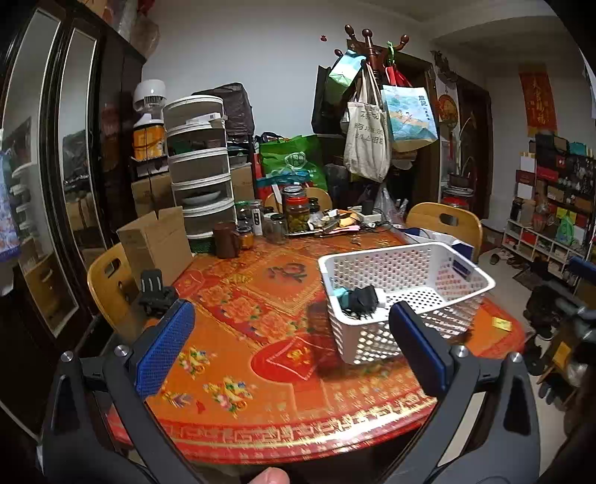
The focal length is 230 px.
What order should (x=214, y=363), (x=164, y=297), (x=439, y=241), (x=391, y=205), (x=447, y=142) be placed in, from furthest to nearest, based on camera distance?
1. (x=447, y=142)
2. (x=391, y=205)
3. (x=439, y=241)
4. (x=164, y=297)
5. (x=214, y=363)

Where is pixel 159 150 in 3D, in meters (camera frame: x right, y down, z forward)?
(-0.984, -0.631, 1.431)

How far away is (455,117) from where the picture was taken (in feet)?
7.18

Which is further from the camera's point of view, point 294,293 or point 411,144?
point 411,144

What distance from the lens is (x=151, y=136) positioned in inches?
54.19

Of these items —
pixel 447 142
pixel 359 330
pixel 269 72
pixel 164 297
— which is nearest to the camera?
pixel 359 330

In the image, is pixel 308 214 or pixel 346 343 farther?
pixel 308 214

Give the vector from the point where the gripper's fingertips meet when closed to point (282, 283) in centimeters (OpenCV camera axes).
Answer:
(-2.8, 11.1, 56.5)

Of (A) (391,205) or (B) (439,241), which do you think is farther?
(A) (391,205)

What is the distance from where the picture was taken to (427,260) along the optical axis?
20.47 inches

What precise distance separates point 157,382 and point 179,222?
815mm

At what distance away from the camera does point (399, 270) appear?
53.2cm

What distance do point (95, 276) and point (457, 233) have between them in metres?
1.51

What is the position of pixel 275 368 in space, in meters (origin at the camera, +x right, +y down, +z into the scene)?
(-0.029, 0.240, 0.367)

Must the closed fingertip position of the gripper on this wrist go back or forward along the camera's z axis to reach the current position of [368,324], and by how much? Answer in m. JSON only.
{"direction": "forward", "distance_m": 0.159}

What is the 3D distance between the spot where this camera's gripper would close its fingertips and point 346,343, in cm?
23.8

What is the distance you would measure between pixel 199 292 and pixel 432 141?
1310 mm

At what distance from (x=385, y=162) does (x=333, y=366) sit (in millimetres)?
1127

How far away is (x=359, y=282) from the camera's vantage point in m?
0.53

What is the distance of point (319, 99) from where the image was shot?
46.59 inches

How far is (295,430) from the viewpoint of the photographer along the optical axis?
242 millimetres

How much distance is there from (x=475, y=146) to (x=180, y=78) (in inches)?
145.38

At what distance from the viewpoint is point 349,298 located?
1.425 ft

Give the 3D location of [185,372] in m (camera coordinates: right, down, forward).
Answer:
(-0.204, 0.265, 0.353)

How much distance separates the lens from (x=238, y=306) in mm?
564

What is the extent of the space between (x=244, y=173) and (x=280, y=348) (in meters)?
1.23

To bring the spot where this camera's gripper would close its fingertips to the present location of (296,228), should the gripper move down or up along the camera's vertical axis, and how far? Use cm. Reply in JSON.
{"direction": "up", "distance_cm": 6.8}
